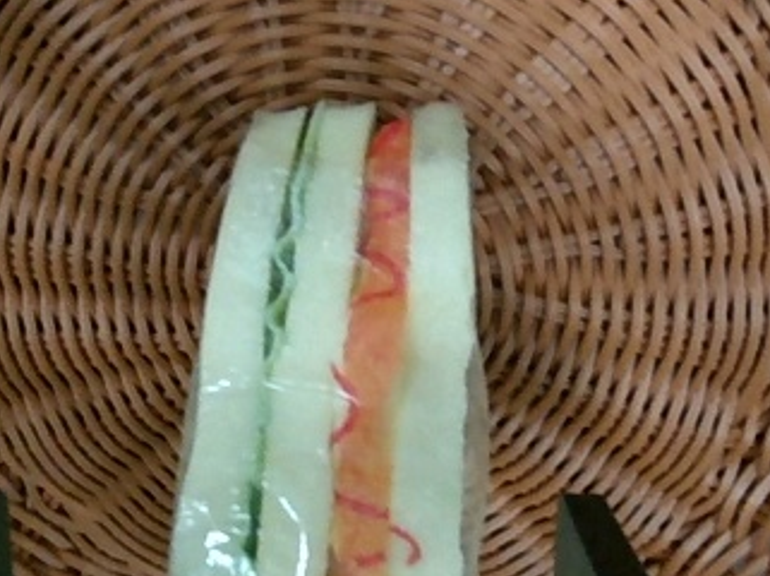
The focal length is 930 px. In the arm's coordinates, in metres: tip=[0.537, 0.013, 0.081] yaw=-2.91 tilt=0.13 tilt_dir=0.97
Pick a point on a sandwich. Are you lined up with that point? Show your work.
Sandwich: pixel (341, 438)
Where the gripper would land: (290, 507)
Error right in the image ≈ 0.009 m
Error up in the image ≈ 0.012 m
Image right, in the arm's axes = (cos(yaw), sin(yaw)) = (cos(-2.91), sin(-2.91)) = (-0.973, -0.230)
Image up, in the arm's axes = (-sin(yaw), cos(yaw)) = (0.230, -0.973)
Move = error right * image right + error up * image up = 0.009 * (-0.973, -0.230) + 0.012 * (0.230, -0.973) = (-0.006, -0.014) m
Goal = tip + move = (0.537, 0.013) + (-0.006, -0.014) = (0.531, -0.001) m
Length of the move = sqrt((-0.006)^2 + (-0.014)^2) = 0.015 m
Lined up (within 0.02 m)? 0.015 < 0.02, so yes
